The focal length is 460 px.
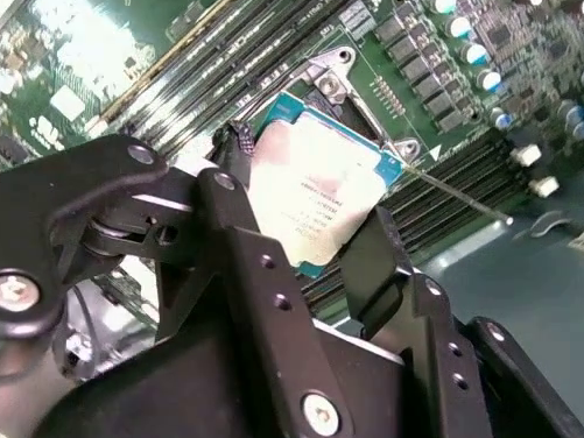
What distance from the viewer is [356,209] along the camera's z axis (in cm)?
15.4

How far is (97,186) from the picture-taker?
0.089 metres

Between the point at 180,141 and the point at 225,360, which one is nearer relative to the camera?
the point at 225,360

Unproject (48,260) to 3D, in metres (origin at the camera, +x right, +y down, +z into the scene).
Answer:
(-0.037, 0.006, 0.068)

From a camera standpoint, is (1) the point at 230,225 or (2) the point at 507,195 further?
(2) the point at 507,195

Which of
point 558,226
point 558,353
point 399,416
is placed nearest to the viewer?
point 399,416

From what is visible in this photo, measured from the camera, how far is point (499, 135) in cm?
22.8

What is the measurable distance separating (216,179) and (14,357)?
6.4 centimetres

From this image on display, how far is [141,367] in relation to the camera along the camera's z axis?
0.212 ft

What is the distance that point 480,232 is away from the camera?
0.836 feet

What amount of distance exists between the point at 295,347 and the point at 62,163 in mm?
58

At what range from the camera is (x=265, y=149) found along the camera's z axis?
0.143 meters

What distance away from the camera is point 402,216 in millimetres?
249

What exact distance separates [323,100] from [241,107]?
39 mm

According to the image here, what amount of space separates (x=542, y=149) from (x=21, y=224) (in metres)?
0.227

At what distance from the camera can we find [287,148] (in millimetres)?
143

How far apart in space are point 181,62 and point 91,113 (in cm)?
5.4

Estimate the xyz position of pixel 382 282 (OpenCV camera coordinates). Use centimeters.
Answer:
(2.6, 1.8, 13.3)

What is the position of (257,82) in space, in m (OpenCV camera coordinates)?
(-0.016, -0.063, 0.214)

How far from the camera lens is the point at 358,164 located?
147 mm

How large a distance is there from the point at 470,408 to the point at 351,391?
0.87 inches

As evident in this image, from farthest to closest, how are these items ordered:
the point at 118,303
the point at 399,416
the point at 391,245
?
the point at 118,303 > the point at 391,245 > the point at 399,416

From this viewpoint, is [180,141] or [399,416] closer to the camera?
[399,416]
